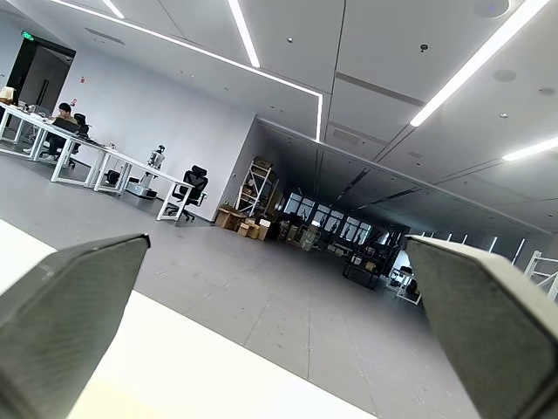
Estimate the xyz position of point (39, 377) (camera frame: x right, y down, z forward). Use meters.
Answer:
(-0.046, 0.030, 0.050)

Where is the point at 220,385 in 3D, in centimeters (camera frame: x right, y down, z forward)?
(-7.7, 21.4, 35.4)

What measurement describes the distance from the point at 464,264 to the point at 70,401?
97 millimetres

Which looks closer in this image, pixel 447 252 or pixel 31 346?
pixel 31 346

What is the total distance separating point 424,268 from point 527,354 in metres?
0.04

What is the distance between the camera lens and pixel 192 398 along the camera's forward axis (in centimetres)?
31.4

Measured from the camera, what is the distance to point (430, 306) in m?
0.08

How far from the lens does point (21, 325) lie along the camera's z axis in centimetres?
4.6

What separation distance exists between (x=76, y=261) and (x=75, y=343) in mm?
19

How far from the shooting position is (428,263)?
3.17 inches

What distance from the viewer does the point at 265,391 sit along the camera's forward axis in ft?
1.24

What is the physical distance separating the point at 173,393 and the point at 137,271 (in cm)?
29.6

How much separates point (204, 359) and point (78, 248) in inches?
15.03

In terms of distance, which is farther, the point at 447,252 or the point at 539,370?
the point at 447,252

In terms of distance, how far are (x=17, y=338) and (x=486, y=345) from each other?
9.3 centimetres

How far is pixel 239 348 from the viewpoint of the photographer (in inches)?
17.56

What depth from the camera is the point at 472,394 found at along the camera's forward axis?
2.52 inches

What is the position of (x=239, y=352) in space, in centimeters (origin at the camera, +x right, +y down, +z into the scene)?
(-6.4, 21.1, 43.8)

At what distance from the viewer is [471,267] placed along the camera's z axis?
6.2cm

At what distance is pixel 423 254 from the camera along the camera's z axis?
3.30 inches
